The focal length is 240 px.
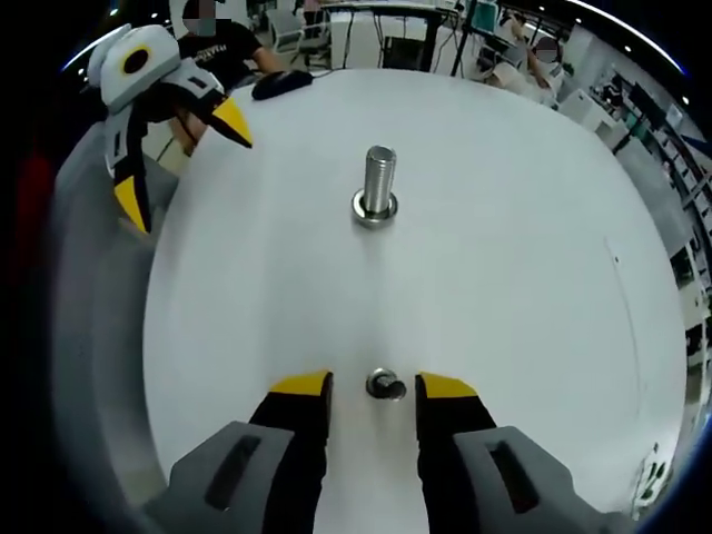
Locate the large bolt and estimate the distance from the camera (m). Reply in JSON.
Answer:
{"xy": [377, 189], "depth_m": 0.157}

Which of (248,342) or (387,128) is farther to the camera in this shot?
(387,128)

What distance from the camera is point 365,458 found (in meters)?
0.122

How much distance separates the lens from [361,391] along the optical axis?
14.2cm

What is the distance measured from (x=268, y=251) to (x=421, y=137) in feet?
0.721

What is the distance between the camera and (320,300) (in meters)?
0.166

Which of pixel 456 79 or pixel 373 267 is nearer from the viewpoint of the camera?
pixel 373 267

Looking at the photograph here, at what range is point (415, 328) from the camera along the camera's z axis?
0.160 m

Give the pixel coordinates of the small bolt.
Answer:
[384,386]

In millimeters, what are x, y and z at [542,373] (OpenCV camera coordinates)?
(152, 86, 145)

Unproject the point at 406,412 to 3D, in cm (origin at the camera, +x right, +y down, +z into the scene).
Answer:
(2.9, 9.4, 13.7)

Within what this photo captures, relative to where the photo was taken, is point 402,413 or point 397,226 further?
point 397,226

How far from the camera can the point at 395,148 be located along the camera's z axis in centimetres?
23.6

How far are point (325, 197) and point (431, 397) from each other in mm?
180

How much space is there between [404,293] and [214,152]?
0.964 feet

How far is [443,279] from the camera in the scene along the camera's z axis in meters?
0.176

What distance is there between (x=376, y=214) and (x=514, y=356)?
0.523 ft

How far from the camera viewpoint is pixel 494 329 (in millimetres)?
161

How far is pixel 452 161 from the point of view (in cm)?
23.3
